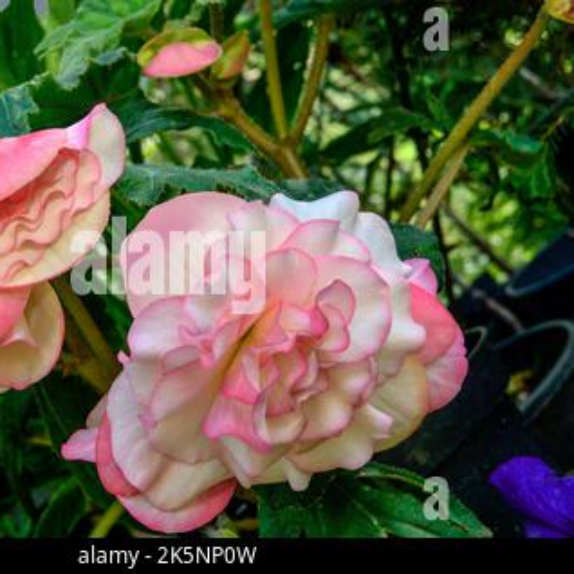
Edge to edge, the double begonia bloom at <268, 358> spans 10.7 centimetres.
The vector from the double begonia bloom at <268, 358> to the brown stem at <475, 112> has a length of 21.2 centimetres.
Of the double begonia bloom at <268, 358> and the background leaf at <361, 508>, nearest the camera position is the double begonia bloom.
